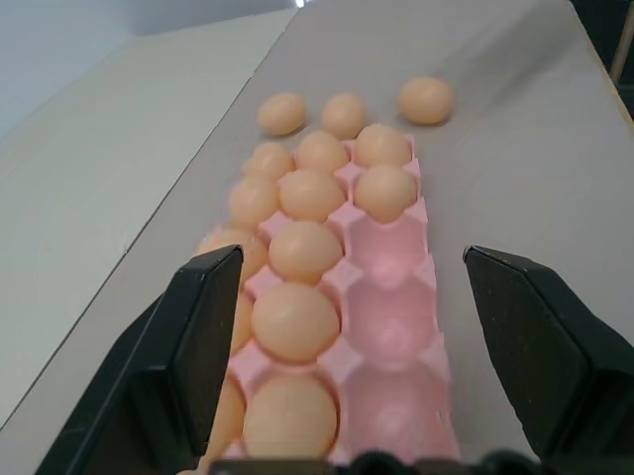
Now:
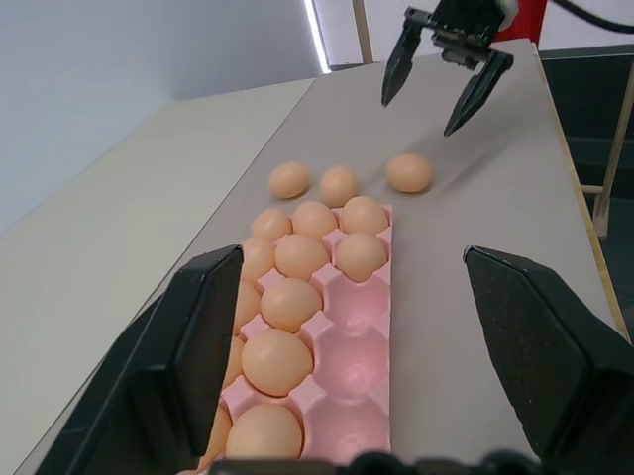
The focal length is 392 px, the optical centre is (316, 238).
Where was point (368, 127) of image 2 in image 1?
[368, 54]
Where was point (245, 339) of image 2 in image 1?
[253, 299]
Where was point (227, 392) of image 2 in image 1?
[236, 362]
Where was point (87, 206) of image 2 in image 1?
[46, 154]
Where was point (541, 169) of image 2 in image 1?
[580, 92]
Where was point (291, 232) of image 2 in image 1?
[295, 169]
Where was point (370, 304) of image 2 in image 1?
[401, 249]
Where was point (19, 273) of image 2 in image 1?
out of view
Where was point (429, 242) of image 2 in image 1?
[458, 177]
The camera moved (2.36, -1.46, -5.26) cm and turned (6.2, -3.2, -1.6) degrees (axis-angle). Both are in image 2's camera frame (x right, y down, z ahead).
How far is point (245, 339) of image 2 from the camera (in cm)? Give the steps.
Same point in image 1: (253, 299)
Lens distortion: small
Corrected for the turn = (253, 299) rotated by (-6.2, 3.2, 1.6) degrees = (272, 341)
Disparity in x = 272 − 245 = 27 px
Pixels from centre = 272 − 316 = -44 px
Depth = (focal length × move right − pixels from centre × move ahead) ÷ disparity = (392 × 2.36 − (-44) × (-5.26)) ÷ 27 = (925.12 − 231.44) ÷ 27 = 693.68 ÷ 27 = 25.7 cm
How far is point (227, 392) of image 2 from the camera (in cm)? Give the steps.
Same point in image 1: (236, 362)
Lens distortion: small
Corrected for the turn = (236, 362) rotated by (-6.2, 3.2, 1.6) degrees = (252, 407)
Disparity in x = 252 − 227 = 25 px
Pixels from centre = 252 − 316 = -64 px
Depth = (focal length × move right − pixels from centre × move ahead) ÷ disparity = (392 × 2.36 − (-64) × (-5.26)) ÷ 25 = (925.12 − 336.64) ÷ 25 = 588.48 ÷ 25 = 23.5 cm
